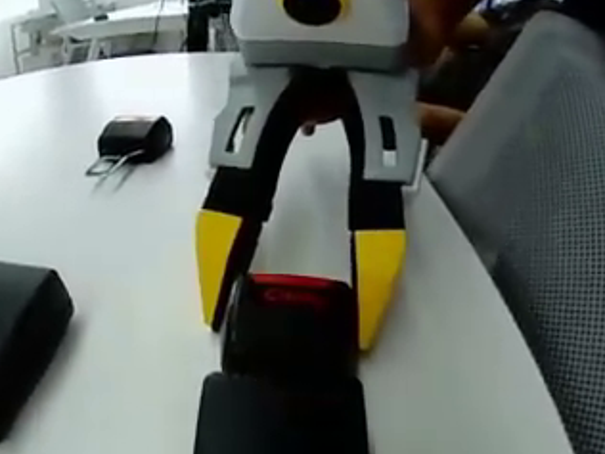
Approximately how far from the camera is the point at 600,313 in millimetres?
166

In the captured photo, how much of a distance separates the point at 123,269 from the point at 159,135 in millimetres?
142

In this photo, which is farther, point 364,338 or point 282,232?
point 282,232

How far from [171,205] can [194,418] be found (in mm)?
149

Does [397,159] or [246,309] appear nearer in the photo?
[246,309]

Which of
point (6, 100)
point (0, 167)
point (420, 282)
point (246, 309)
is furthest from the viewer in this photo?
point (6, 100)

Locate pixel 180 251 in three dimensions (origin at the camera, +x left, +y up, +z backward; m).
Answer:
(0.065, -0.012, -0.212)

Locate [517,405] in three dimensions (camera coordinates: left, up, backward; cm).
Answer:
(-10.3, -7.7, -15.6)

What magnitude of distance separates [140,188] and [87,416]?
0.17m

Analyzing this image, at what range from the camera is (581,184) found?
19.4cm

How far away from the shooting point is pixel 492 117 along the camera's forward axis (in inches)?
10.65

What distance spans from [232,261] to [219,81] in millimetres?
409

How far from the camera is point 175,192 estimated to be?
0.26 metres

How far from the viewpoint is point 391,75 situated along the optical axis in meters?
0.18

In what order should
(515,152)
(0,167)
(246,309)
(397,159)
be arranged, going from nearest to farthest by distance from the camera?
(246,309) → (397,159) → (515,152) → (0,167)

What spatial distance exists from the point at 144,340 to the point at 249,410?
0.08m

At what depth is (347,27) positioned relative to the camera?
0.15 m

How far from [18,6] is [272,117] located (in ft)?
15.97

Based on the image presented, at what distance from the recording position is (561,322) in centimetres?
18.6

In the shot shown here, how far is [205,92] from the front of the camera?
45.9 cm

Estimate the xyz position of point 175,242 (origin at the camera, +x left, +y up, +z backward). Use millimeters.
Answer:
(71, -7, -219)

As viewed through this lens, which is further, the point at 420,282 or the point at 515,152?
the point at 515,152

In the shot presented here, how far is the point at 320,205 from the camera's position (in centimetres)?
26.7
